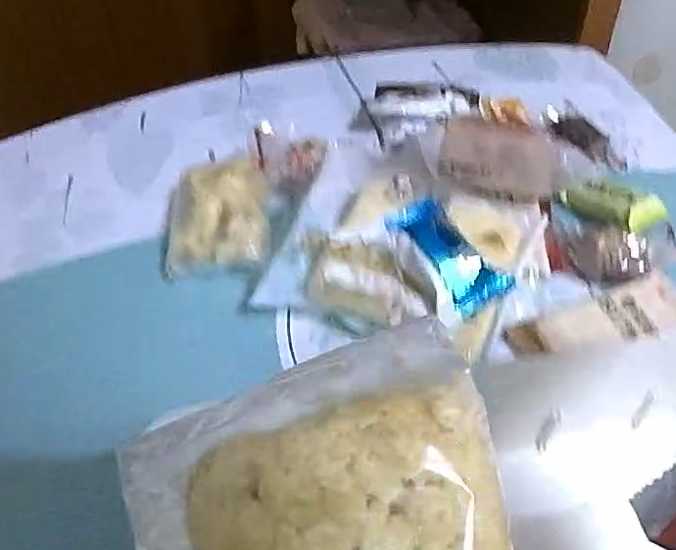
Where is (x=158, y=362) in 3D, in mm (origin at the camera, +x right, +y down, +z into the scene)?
(-105, 48, 341)

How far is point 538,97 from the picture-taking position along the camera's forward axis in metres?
0.514

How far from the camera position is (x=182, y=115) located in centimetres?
50.6

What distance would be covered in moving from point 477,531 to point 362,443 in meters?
0.024

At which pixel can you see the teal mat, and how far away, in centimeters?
(19,400), 32.9 centimeters

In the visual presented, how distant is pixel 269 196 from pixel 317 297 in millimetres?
91

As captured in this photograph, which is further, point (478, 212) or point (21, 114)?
point (21, 114)

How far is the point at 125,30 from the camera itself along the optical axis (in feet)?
4.016

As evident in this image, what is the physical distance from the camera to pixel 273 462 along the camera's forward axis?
0.090 m

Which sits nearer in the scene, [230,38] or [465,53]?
[465,53]

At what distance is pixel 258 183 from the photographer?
0.393 m

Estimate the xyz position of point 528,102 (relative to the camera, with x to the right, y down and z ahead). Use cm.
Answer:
(16.4, -16.1, 50.7)

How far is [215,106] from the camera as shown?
1.677ft

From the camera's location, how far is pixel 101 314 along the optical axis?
1.204 ft

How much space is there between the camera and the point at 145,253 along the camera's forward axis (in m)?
0.398

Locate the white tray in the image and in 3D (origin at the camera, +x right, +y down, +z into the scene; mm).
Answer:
[567,518], at (116, 116, 267)

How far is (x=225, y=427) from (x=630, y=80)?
0.889 meters

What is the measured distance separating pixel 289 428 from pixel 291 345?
0.824ft

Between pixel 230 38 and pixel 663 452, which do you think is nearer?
pixel 663 452
